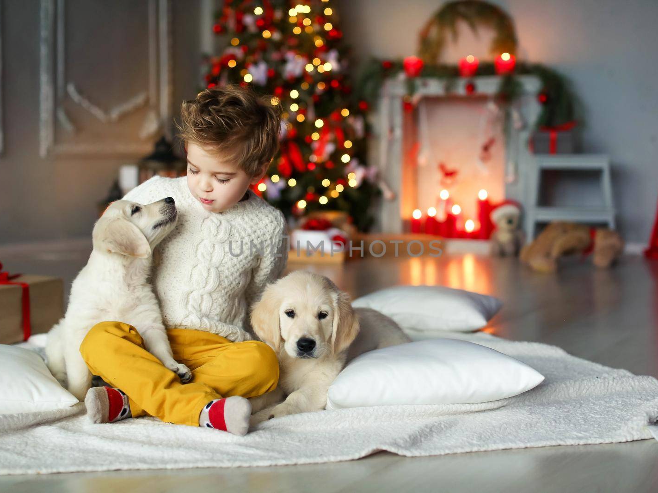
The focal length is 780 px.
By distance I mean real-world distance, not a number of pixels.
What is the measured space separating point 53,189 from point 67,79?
77cm

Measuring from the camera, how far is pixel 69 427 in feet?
5.78

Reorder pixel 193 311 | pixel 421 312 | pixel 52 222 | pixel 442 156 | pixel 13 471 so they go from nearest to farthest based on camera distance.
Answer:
pixel 13 471 → pixel 193 311 → pixel 421 312 → pixel 52 222 → pixel 442 156

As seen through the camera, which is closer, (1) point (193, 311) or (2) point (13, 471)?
(2) point (13, 471)

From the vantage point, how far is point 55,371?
201cm

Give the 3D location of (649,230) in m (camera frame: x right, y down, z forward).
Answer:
(2.49, -0.13, 6.05)

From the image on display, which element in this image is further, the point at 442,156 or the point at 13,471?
the point at 442,156

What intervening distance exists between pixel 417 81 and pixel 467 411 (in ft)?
14.9

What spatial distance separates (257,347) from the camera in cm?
188

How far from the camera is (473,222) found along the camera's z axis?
6403mm

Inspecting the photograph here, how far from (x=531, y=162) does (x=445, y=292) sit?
326 centimetres

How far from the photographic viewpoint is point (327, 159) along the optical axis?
229 inches

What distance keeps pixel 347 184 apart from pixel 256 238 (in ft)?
12.9

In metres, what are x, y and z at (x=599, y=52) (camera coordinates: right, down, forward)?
(2.10, -1.51, 6.07)

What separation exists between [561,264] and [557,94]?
4.91ft

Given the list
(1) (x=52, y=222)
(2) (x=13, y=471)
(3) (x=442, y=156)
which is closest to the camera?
(2) (x=13, y=471)

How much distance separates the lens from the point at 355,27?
6671mm

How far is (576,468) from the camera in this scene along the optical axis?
159 cm

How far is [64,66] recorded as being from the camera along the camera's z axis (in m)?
5.40

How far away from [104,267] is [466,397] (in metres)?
0.93

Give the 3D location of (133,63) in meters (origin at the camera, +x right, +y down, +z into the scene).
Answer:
(-1.49, -1.40, 5.99)

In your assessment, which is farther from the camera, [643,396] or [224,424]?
[643,396]

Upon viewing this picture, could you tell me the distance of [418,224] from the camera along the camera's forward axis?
6.49 m
